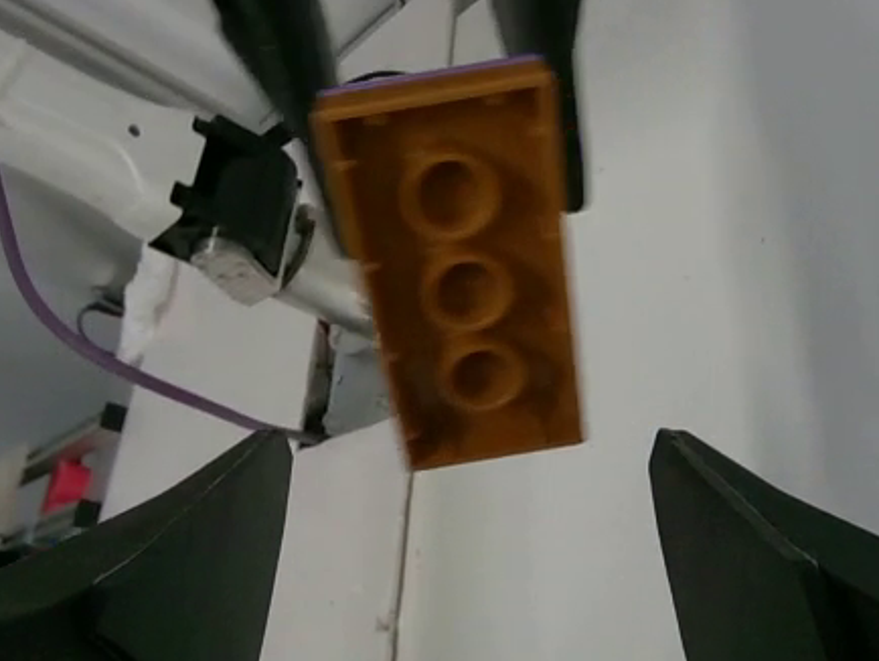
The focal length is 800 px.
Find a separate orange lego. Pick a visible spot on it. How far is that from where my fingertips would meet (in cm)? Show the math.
Where the fingertips would meet: at (469, 450), depth ~ 14.9 cm
Separate orange lego: at (444, 161), depth ~ 11.0 cm
Ahead = object depth - fingertip depth = 11.0 - 14.9 = -3.9 cm
Right of the fingertips ~ -0.3 cm
Down from the fingertips ~ -4.5 cm
Distance = sqrt(ahead**2 + right**2 + down**2) = sqrt((-3.9)**2 + (-0.3)**2 + (-4.5)**2) = 6.0 cm
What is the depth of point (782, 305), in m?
0.329
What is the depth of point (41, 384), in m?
1.519
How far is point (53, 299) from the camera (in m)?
1.332
